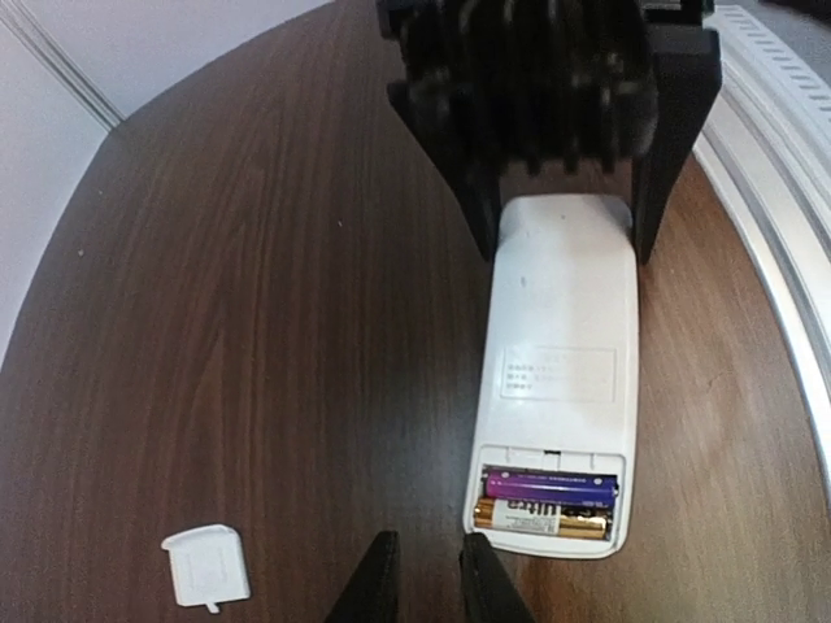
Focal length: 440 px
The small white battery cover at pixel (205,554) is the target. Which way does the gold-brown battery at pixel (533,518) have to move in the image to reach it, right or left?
left
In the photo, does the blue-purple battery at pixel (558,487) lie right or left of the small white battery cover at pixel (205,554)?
right
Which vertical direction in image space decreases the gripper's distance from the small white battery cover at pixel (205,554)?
down
